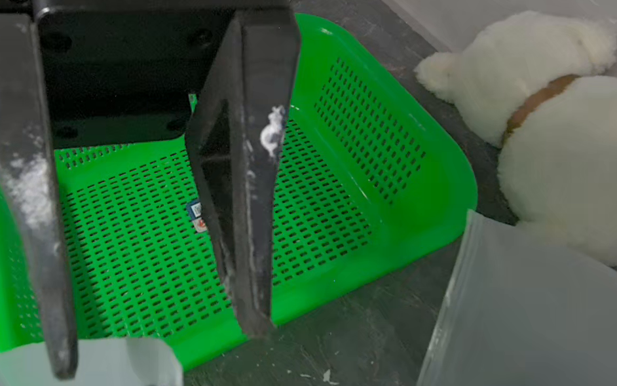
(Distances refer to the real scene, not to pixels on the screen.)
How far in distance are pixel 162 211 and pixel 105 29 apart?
33.4cm

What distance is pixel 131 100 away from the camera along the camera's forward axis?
0.141m

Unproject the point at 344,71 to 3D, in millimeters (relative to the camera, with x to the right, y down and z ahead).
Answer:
(31, -115, 461)

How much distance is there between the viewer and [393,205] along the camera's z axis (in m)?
0.450

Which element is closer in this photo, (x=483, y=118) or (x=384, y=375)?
(x=384, y=375)

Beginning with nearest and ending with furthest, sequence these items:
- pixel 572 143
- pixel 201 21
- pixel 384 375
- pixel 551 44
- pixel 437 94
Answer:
pixel 201 21
pixel 384 375
pixel 572 143
pixel 551 44
pixel 437 94

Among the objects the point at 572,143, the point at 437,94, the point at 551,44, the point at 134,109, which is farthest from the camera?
the point at 437,94

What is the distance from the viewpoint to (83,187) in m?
0.415

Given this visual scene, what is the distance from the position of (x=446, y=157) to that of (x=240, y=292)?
11.89 inches

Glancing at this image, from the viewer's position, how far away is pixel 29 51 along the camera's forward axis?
0.092 meters

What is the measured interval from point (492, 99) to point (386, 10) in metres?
0.221

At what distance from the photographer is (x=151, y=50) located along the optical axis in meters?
0.122

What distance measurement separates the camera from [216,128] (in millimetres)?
142

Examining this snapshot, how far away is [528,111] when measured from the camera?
47.0 centimetres

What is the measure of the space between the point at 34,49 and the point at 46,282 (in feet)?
0.174

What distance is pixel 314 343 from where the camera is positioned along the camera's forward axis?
0.391 metres

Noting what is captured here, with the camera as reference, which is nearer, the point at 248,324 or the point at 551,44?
the point at 248,324

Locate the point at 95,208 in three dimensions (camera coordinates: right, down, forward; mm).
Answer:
(-215, 16, 410)

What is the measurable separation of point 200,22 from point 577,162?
1.243 feet

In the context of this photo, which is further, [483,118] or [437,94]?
[437,94]

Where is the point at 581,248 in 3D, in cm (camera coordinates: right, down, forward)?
(20.0, 3.7, 41.7)

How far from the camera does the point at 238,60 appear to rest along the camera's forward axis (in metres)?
0.121
